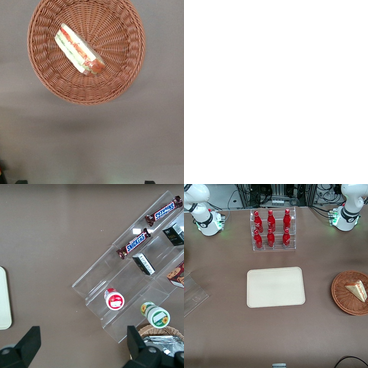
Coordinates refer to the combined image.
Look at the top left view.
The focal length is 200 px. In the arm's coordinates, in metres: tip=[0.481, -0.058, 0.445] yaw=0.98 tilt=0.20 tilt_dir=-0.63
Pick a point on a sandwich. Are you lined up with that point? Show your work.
Sandwich: at (78, 49)
Where the gripper would land: (98, 84)
Error right in the image ≈ -0.042 m
Error up in the image ≈ 0.097 m
Image right, in the arm's axes = (cos(yaw), sin(yaw)) = (cos(0.98), sin(0.98)) = (0.557, 0.830)
Image up, in the arm's axes = (-sin(yaw), cos(yaw)) = (-0.830, 0.557)
Move = error right · image right + error up · image up = -0.042 · (0.557, 0.830) + 0.097 · (-0.830, 0.557) = (-0.104, 0.019) m
Target = tip + move = (0.481, -0.058) + (-0.104, 0.019) = (0.377, -0.039) m
Length of the move = √((-0.104)² + 0.019²) = 0.106 m
Lined up (within 0.02 m)? 0.106 ≥ 0.02, so no
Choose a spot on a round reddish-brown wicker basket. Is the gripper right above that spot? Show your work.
Round reddish-brown wicker basket: at (48, 72)
Where the gripper would land: (98, 84)
Error right in the image ≈ -0.136 m
Error up in the image ≈ 0.039 m
Image right, in the arm's axes = (cos(yaw), sin(yaw)) = (cos(0.98), sin(0.98)) = (0.557, 0.830)
Image up, in the arm's axes = (-sin(yaw), cos(yaw)) = (-0.830, 0.557)
Move = error right · image right + error up · image up = -0.136 · (0.557, 0.830) + 0.039 · (-0.830, 0.557) = (-0.108, -0.091) m
Target = tip + move = (0.481, -0.058) + (-0.108, -0.091) = (0.373, -0.149) m
Length of the move = √((-0.108)² + (-0.091)²) = 0.141 m
Lined up (within 0.02 m)? 0.141 ≥ 0.02, so no
